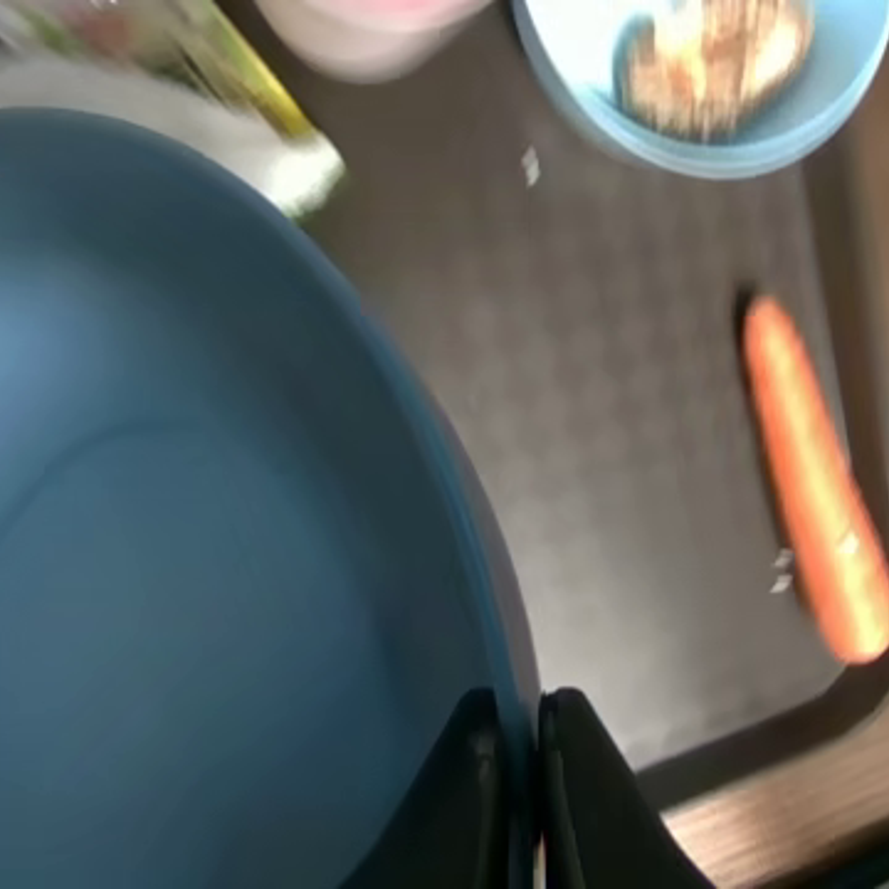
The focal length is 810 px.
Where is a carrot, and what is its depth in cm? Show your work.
Position in the image: (850, 593)
Edges: (753, 304), (872, 660)
Apparent size = √((872 - 753)² + (660 - 304)²) = 375 px
Physical size ≈ 13.9 cm
Depth = focal length × physical size / apparent size = 810 × 13.9 / 375 = 30.0 cm
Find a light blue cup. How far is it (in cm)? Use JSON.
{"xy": [796, 122], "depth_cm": 25.0}
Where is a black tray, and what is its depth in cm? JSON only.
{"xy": [549, 285], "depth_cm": 26.9}
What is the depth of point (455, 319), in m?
0.262
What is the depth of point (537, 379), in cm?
27.2
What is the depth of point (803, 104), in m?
0.251
